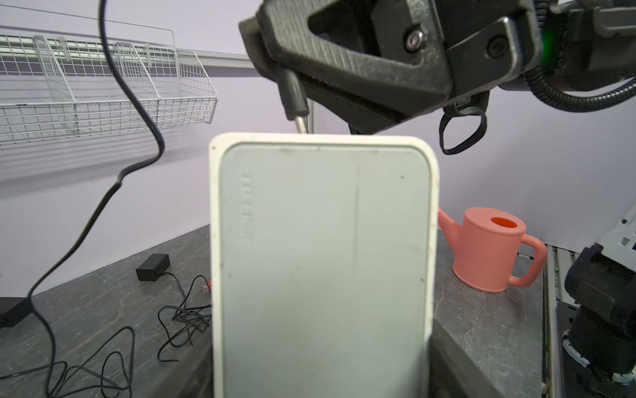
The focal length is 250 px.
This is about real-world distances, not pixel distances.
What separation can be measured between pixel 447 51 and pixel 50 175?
2.152 feet

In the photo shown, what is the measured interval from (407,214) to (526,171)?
69.6cm

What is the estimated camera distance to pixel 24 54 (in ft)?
1.294

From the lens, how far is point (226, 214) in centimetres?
7.7

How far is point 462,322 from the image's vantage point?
41.1cm

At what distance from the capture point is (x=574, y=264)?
335mm

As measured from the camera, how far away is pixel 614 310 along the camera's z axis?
29.1cm

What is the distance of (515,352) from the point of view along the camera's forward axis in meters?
0.366

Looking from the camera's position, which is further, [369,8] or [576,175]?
[576,175]

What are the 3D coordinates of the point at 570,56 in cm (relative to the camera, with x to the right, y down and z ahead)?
(16.0, -8.4, 15.9)

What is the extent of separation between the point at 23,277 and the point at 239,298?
25.35 inches

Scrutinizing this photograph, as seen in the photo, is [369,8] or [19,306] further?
[19,306]

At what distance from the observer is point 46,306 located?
437 mm

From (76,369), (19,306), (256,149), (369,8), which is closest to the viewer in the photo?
(256,149)

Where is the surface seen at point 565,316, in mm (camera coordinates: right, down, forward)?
(398, 176, 413)

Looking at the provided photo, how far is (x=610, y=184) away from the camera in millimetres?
520

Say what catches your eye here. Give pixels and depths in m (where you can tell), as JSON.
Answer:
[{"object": "switch", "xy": [324, 263], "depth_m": 0.081}, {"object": "thin black cord", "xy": [136, 106]}, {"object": "plug", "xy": [294, 99], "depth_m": 0.085}]

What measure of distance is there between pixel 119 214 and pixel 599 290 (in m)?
0.810
